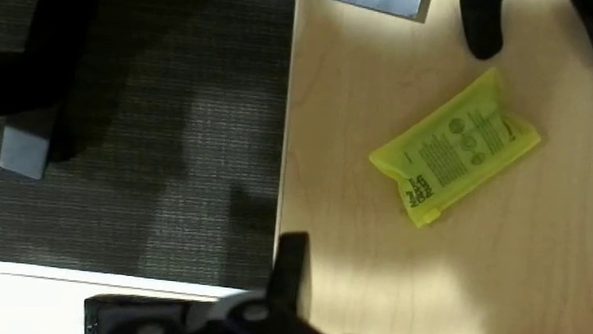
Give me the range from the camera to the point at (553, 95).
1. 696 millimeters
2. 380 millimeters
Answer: 2.
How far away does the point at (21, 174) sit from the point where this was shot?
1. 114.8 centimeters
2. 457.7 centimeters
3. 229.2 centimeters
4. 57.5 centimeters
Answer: 1.
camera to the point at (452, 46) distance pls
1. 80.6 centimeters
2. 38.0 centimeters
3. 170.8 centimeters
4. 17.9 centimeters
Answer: 2.
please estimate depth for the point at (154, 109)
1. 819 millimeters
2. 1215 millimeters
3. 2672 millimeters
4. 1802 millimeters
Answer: 2.
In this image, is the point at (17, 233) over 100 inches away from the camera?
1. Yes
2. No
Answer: 2.
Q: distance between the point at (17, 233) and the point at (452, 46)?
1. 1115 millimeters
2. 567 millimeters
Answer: 1.
